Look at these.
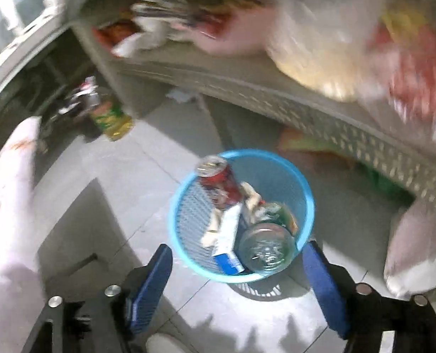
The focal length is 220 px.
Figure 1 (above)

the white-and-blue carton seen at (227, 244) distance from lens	0.318 m
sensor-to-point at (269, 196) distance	0.474 m
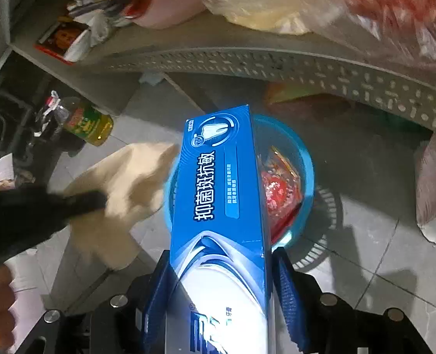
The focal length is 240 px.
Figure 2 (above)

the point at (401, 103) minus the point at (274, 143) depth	-0.245 m
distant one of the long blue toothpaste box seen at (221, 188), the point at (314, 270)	The point at (314, 270)
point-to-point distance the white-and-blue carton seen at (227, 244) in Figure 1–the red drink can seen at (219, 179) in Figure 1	0.120 m
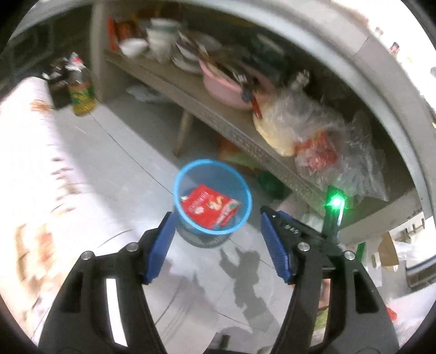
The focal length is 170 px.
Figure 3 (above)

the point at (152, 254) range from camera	0.075 m
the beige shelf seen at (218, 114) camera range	0.487 m
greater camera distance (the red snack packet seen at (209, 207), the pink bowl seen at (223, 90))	The red snack packet
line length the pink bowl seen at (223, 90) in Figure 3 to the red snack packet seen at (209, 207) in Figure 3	0.395 m
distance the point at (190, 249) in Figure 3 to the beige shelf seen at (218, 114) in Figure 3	0.507 m
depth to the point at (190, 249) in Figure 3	0.606 m
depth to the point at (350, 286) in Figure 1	0.070 m
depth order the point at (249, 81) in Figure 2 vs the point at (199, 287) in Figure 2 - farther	The point at (249, 81) in Figure 2
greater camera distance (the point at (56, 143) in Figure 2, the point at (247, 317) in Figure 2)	The point at (56, 143) in Figure 2
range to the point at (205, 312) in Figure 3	0.481 m
